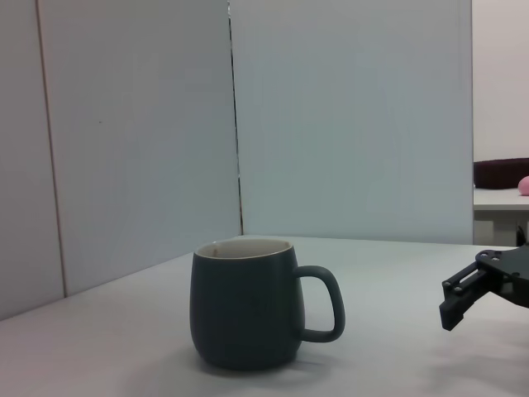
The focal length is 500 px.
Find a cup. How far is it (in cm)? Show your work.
Location: (246, 310)
Endpoints: (267, 239), (267, 367)
Apparent span = 367 - 239 = 128 px
Actual span: about 10.1 cm
Depth = focal length * actual span / apparent span = 500 * 10.1 / 128 = 39.5 cm
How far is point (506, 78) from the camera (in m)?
1.72
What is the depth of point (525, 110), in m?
1.71
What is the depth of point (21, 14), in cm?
52.9
